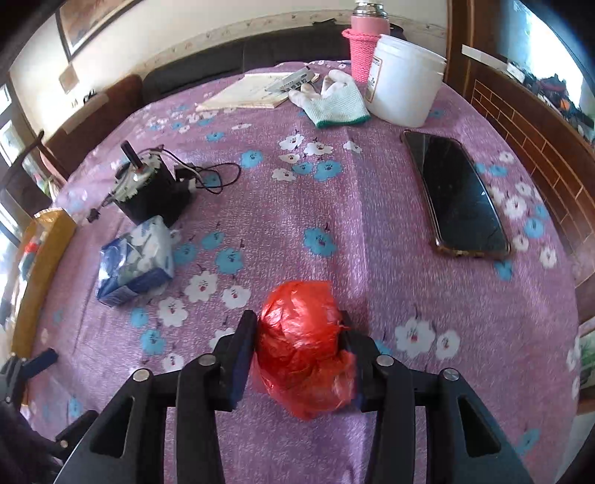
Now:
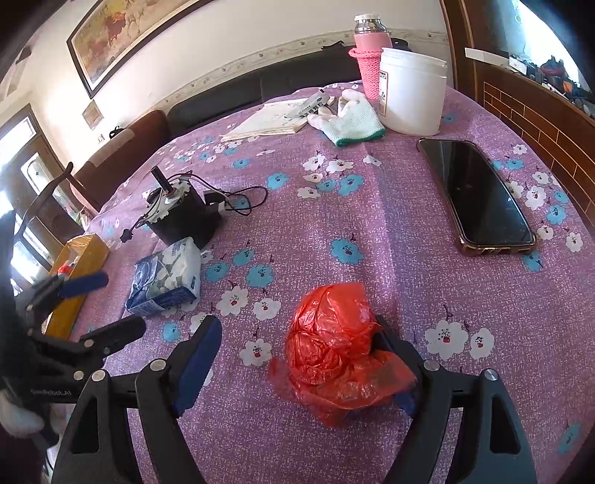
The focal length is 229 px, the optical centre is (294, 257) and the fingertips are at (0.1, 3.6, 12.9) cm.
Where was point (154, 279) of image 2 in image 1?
[125, 263]
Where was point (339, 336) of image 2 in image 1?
[305, 340]
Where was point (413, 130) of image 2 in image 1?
[398, 120]
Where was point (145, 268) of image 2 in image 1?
[113, 252]
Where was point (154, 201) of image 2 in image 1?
[123, 176]
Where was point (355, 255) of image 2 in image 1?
[328, 247]
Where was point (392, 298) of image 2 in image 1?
[363, 294]
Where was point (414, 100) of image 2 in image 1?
[405, 91]
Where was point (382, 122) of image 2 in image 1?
[367, 108]
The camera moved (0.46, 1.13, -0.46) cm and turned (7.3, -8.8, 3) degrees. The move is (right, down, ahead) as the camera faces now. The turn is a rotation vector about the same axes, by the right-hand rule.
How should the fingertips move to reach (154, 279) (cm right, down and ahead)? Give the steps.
In image 1: (125, 263)
Lens distortion: too large to triangulate
Depth by eye ≈ 16.3 cm
Right of the camera ≈ -11.5 cm
Down from the camera ≈ 1.8 cm
From the fingertips = (right, down, depth) − fingertips = (-11.5, 1.8, 16.3) − (0.1, 3.6, 12.9) = (-11.6, -1.8, 3.4) cm
If I closed now, would that point be between the fingertips? no
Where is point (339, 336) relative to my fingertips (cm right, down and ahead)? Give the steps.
In image 1: (305, 340)
Lens distortion: small
Corrected for the turn = (305, 340) rotated by (-7.3, 8.8, -3) degrees = (348, 375)
Parallax in y = 375 − 336 = 39 px
Pixels from centre = 375 − 257 = 118 px
Depth = (focal length × move down − pixels from centre × move ahead) / parallax = (229 × 1.13 − 118 × (-0.46)) / 39 = (258.77 − (-54.28)) / 39 = 313.05 / 39 = 8.0 cm
Right of the camera ≈ 1.7 cm
Down from the camera ≈ 3.0 cm
From the fingertips = (right, down, depth) − fingertips = (1.7, 3.0, 8.0) − (0.1, 3.6, 12.9) = (1.6, -0.6, -4.9) cm
If I closed now, would that point be between the fingertips? no
